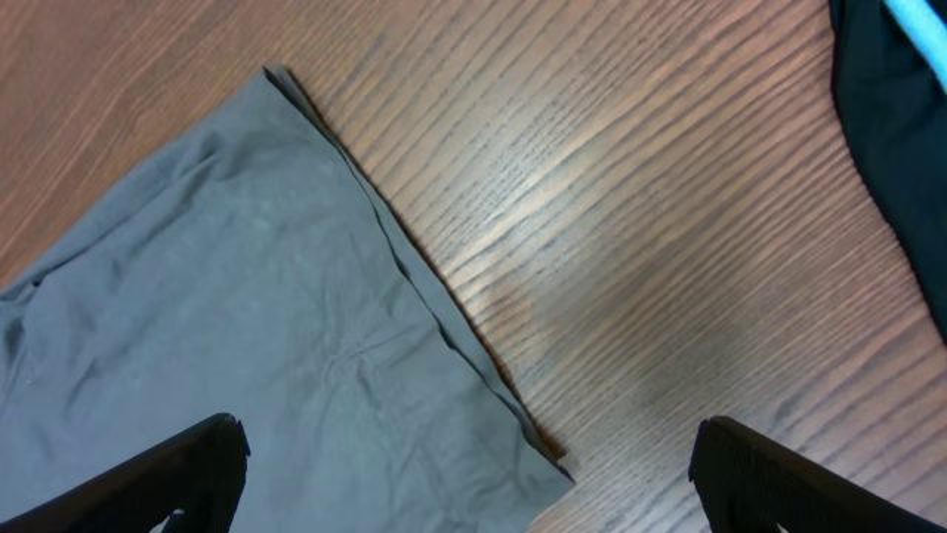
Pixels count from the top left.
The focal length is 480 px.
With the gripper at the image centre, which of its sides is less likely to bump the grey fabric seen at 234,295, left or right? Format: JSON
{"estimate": "right"}
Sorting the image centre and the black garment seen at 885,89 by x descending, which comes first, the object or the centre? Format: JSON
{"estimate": "the object"}
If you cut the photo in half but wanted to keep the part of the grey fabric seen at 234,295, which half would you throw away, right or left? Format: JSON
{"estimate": "right"}
